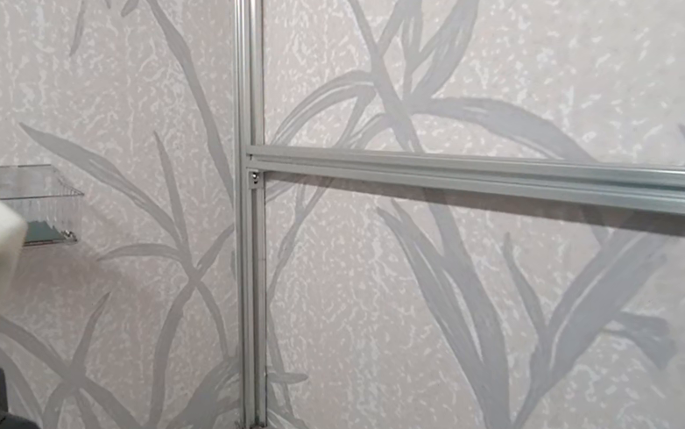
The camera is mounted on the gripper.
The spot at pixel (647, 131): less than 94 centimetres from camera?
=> Yes
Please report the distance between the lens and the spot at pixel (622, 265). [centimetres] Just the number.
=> 58.3
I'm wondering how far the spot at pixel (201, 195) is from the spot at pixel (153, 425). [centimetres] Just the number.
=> 33.0
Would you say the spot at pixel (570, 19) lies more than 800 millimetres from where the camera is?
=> No
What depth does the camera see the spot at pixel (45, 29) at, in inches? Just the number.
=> 26.3
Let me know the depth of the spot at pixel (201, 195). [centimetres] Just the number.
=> 85.2
